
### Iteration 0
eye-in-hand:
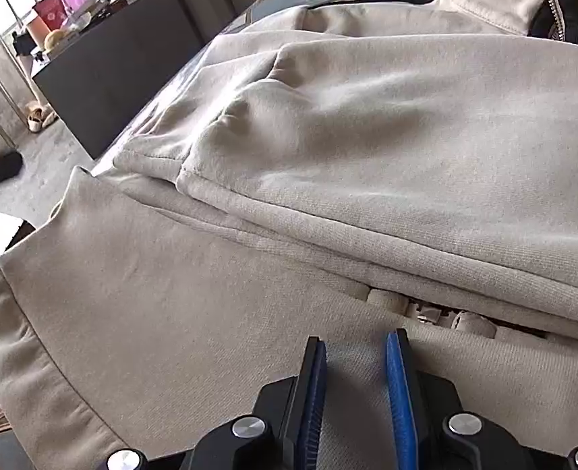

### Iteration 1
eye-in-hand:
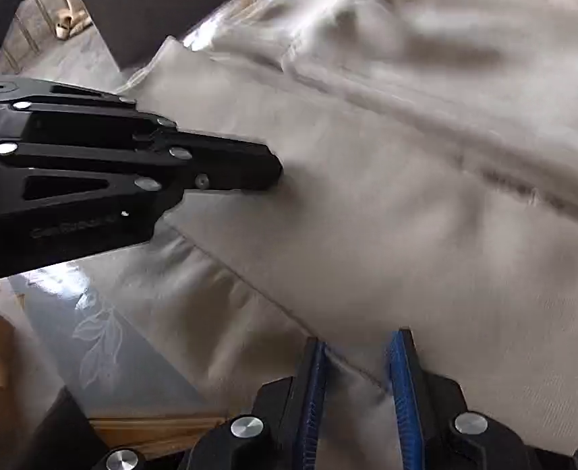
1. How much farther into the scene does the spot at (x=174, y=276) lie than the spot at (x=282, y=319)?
about 2.2 cm
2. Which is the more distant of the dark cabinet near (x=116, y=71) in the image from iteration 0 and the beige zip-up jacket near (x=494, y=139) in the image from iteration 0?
the dark cabinet
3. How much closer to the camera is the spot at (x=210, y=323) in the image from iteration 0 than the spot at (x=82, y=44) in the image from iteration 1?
154.4 cm
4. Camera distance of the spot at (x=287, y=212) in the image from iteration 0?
about 15.9 cm
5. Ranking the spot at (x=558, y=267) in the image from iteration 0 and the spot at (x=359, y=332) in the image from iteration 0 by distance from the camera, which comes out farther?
the spot at (x=359, y=332) in the image from iteration 0
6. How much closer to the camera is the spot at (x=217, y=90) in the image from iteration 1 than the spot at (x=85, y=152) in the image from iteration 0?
126.8 cm
